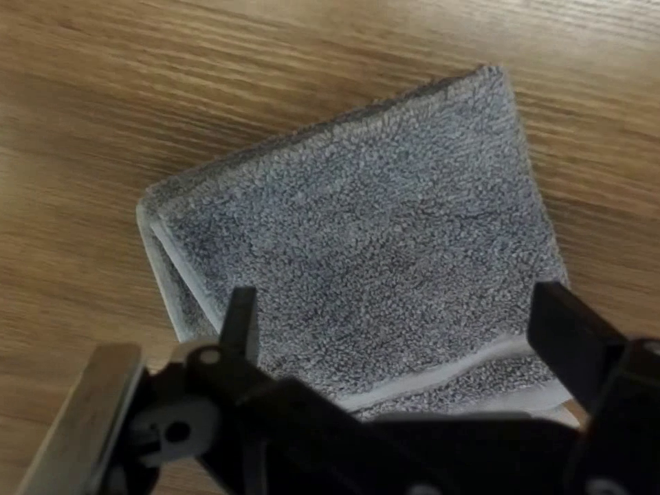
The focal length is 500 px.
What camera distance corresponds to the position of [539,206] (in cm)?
25.1

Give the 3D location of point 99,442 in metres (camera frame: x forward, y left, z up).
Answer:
(0.085, 0.039, -0.033)

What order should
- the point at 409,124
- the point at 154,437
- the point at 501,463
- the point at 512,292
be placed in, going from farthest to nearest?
1. the point at 512,292
2. the point at 409,124
3. the point at 154,437
4. the point at 501,463

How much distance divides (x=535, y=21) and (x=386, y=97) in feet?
0.249

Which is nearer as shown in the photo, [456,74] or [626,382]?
[626,382]

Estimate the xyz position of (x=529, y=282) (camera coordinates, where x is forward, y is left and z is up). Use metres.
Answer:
(0.268, -0.104, -0.019)

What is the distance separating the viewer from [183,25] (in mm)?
242

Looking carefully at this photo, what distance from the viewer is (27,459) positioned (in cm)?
32.6

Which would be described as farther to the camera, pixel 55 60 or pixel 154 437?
pixel 55 60

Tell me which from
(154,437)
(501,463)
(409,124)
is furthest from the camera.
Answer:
(409,124)

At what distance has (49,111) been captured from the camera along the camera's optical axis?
255 mm

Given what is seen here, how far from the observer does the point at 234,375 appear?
0.106 m

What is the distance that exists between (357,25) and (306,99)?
42 millimetres

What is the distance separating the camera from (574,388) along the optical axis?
0.451ft

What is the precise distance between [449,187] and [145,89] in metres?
0.159

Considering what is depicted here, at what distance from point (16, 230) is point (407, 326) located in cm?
22.4

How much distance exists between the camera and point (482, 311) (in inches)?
10.88

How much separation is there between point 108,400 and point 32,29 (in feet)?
0.739

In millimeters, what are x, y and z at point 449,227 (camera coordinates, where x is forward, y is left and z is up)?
(259, -60, 10)

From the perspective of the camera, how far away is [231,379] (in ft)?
0.341

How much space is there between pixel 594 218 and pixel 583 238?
11 mm

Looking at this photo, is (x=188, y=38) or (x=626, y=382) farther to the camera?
(x=188, y=38)

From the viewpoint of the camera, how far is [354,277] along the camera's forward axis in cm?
27.1
